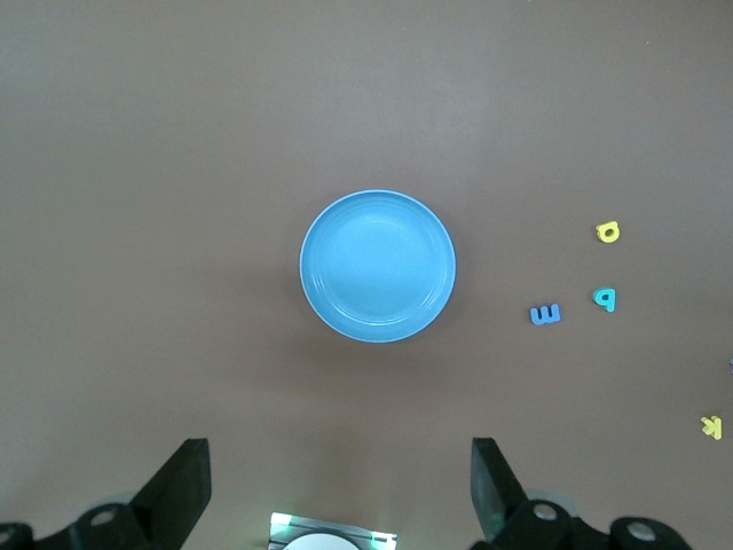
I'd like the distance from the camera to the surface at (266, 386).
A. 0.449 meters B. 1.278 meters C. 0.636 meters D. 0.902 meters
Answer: C. 0.636 meters
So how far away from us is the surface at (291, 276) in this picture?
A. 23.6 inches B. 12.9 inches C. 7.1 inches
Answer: A. 23.6 inches
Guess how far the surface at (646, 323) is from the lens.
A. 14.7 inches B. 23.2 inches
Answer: B. 23.2 inches
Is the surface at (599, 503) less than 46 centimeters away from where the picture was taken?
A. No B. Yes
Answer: A. No
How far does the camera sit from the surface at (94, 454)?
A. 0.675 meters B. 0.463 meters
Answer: A. 0.675 meters
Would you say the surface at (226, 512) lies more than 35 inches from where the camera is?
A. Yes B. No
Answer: B. No
